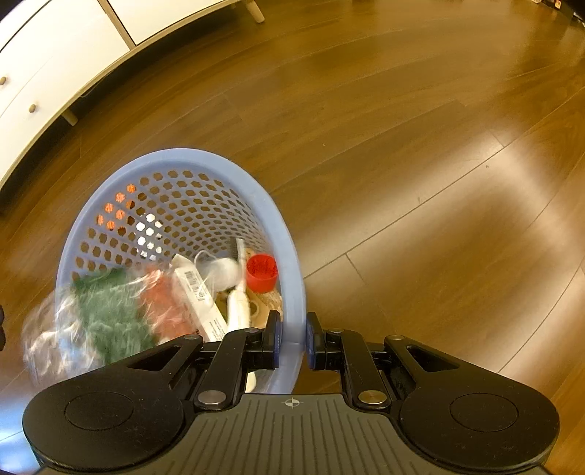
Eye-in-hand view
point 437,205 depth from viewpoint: 14.6 in.
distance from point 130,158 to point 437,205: 22.9 in.
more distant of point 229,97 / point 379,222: Point 229,97.
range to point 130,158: 18.6 in.
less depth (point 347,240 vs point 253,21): Point 347,240.
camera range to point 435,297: 13.3 in.
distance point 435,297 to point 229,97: 20.3 in.
